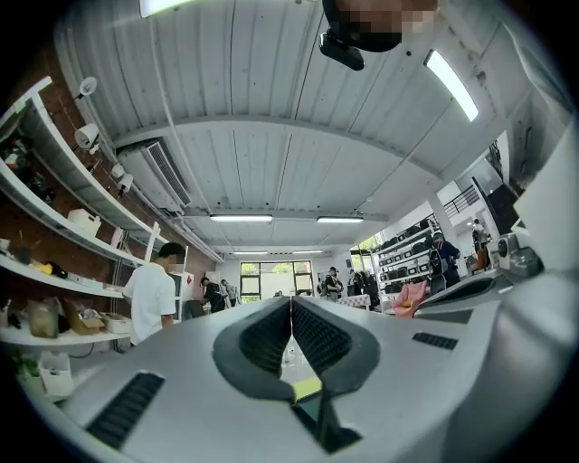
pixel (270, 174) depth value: 2.08 m
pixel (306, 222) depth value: 3.58 m
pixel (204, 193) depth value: 2.25 m
